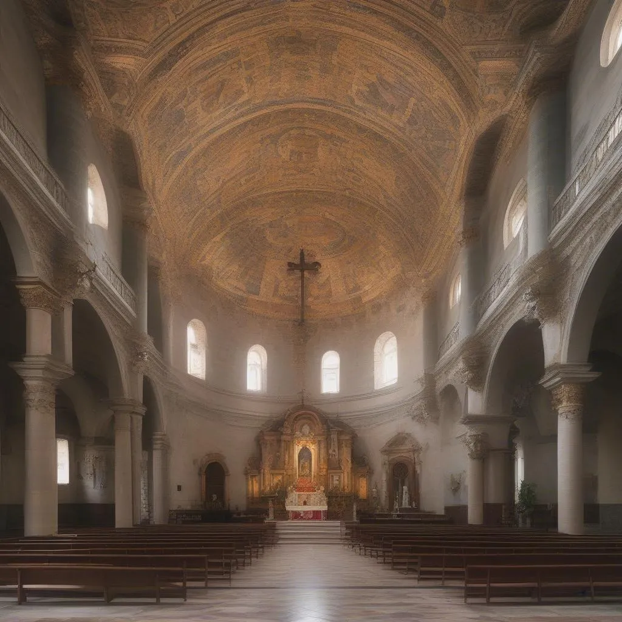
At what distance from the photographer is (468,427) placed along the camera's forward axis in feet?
88.7

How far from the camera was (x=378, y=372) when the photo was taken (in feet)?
142

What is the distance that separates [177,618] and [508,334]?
1582 centimetres

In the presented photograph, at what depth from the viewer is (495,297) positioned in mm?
25031

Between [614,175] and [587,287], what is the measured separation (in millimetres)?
3150

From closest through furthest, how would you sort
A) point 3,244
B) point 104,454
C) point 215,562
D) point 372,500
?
point 215,562 < point 3,244 < point 104,454 < point 372,500

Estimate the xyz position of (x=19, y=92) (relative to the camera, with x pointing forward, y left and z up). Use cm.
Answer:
(1852, 723, 542)

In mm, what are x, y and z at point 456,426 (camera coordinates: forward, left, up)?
(33531, -6539, -5174)

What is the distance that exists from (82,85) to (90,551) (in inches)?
548

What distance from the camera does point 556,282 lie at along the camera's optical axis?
62.4 ft

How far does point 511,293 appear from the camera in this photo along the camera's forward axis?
22.0 metres

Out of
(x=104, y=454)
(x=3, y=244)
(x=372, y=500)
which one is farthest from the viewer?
(x=372, y=500)

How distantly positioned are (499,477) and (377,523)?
17.5ft

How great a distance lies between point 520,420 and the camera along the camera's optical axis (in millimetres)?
31188

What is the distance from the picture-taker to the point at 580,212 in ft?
55.4

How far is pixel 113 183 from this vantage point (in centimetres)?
2727

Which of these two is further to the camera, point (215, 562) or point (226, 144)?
point (226, 144)

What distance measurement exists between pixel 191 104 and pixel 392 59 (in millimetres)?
7684

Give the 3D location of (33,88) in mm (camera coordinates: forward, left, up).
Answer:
(19797, 7358, 5891)

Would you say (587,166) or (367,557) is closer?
(587,166)

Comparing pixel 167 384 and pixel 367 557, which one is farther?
pixel 167 384

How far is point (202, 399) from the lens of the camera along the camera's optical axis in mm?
39531

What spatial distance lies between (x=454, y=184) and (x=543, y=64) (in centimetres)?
895
